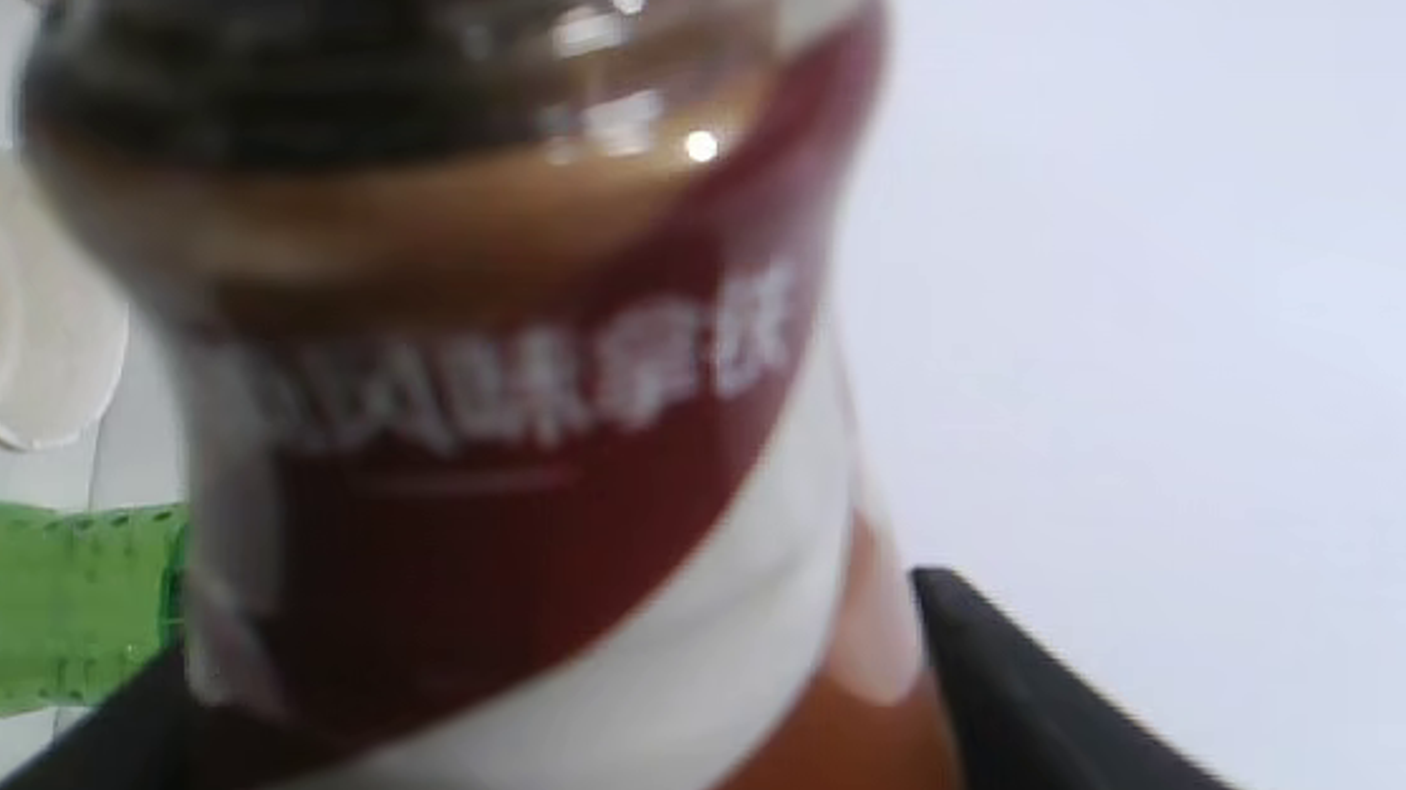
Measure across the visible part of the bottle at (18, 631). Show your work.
Physical size ~ 5.9 cm
Endpoints: (18, 506), (18, 713)
Size in the image = 713 - 506 = 207 px
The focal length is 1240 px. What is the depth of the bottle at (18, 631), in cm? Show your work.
Depth = focal length * physical size / size in the image = 1240 * 5.9 / 207 = 35.3 cm
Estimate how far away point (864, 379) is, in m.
0.500
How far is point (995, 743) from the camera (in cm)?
9.1
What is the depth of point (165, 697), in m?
0.096
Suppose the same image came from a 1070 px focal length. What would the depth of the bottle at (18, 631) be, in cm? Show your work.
Depth = focal length * physical size / size in the image = 1070 * 5.9 / 207 = 30.5 cm
